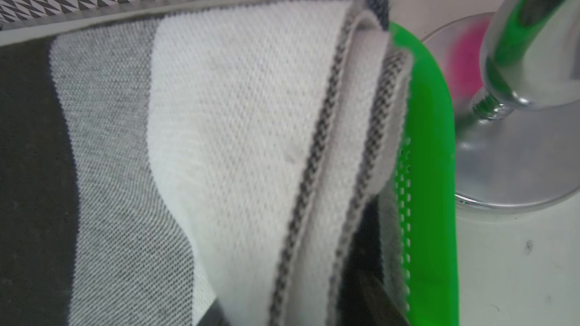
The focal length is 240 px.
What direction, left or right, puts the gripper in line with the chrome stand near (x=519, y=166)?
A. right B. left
A. right
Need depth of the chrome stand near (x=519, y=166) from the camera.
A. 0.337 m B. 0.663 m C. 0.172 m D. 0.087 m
C. 0.172 m
